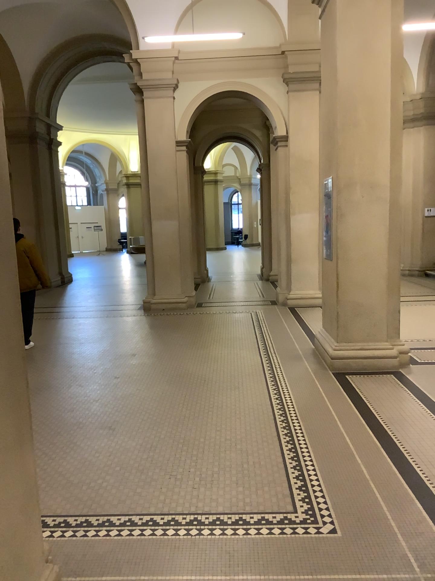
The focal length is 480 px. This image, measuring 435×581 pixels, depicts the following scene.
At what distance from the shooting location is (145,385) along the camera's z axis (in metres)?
4.84

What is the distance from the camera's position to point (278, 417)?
397cm

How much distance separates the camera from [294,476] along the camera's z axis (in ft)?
10.0

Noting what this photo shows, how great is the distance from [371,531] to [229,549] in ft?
2.46

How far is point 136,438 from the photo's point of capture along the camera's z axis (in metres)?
3.69

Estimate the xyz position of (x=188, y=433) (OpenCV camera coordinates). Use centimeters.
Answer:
(-22, 116, 375)

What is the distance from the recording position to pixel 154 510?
2744 millimetres

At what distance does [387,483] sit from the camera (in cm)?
294

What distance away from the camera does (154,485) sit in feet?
9.86

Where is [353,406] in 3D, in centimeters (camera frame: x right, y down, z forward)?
(117, 105, 413)

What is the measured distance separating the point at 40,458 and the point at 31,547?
1.65m

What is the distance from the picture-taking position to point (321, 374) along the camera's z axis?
4949 millimetres

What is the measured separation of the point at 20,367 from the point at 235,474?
180cm

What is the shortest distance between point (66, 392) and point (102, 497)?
196 cm

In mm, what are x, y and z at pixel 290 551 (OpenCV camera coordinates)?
(363, 1319, 2381)

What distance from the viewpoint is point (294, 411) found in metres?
4.09
